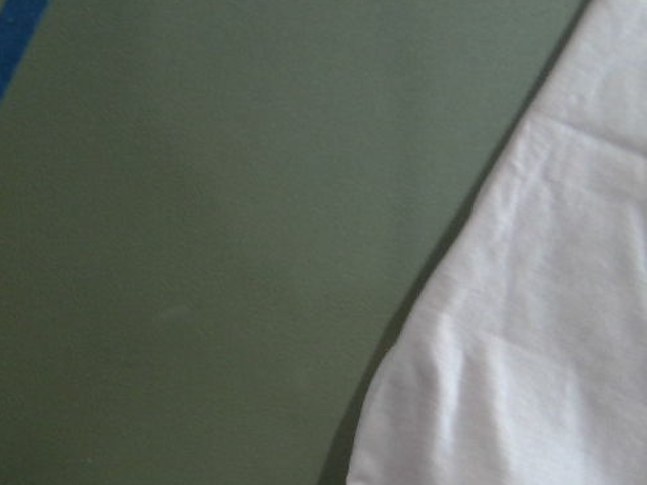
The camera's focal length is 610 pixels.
The distance between the camera and pixel (560,425) comes out to 170 millimeters.
Between pixel (525,208) and pixel (307,343), the distance is 70 millimeters.
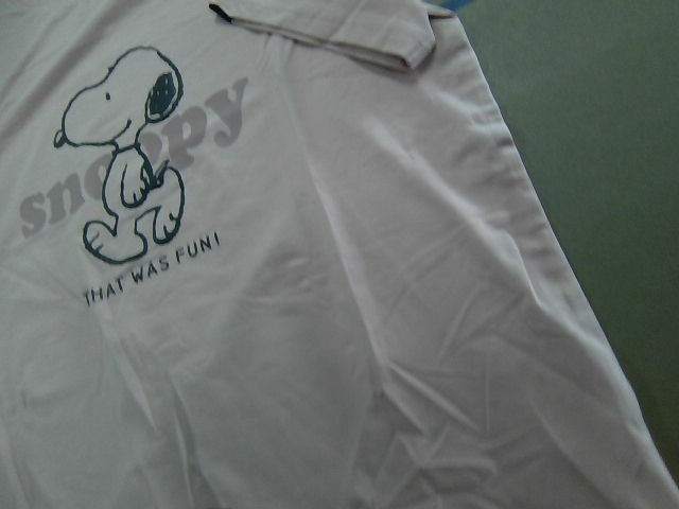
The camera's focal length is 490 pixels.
The distance between the camera and pixel (605,314) comes out to 232 millimeters.
Between pixel (605,314) and pixel (213,84), the distance is 285 millimeters.
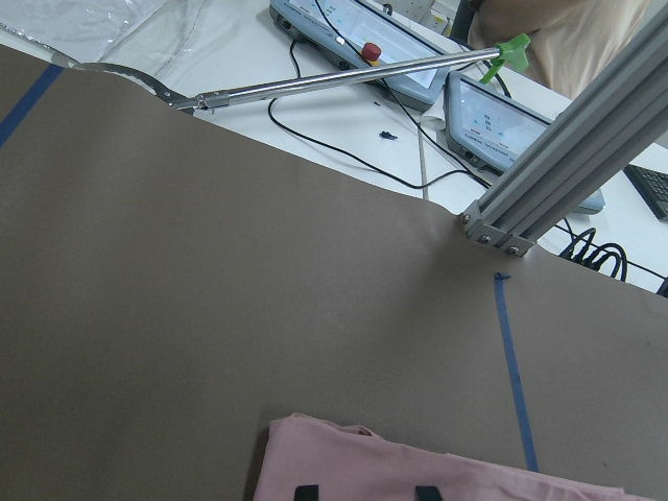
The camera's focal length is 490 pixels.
The distance between the camera and pixel (235,53) comes out to 673 millimeters.
Between pixel (256,476) and pixel (341,301), the distance is 135 millimeters.
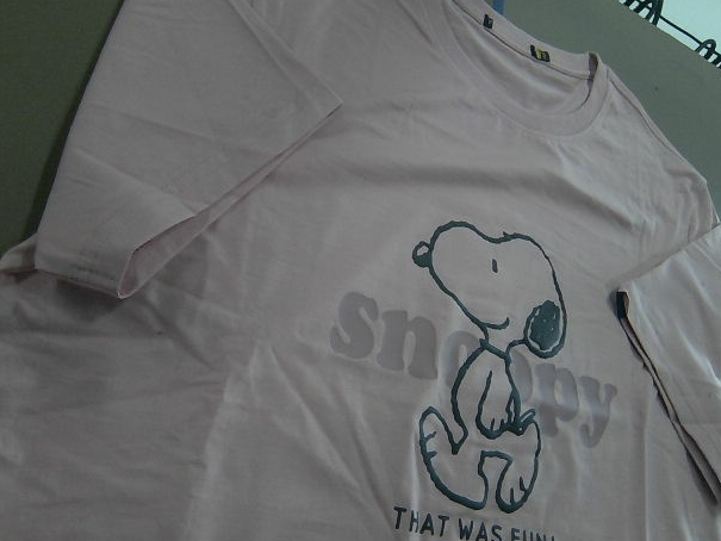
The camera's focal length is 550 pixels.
The distance between the camera and pixel (284,360) comes out to 272 millimeters.
Between pixel (361,103) and pixel (5,180), the distance is 194 millimeters.
